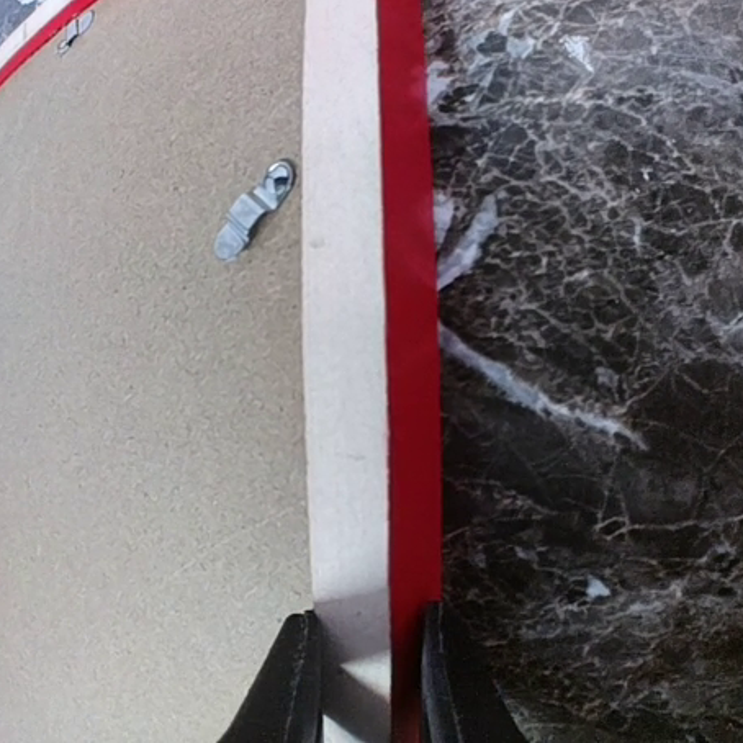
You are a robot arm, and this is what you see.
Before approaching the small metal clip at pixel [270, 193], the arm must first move 0.8 in left and 2.7 in up.
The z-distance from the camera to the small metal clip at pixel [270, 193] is 4.4 in.
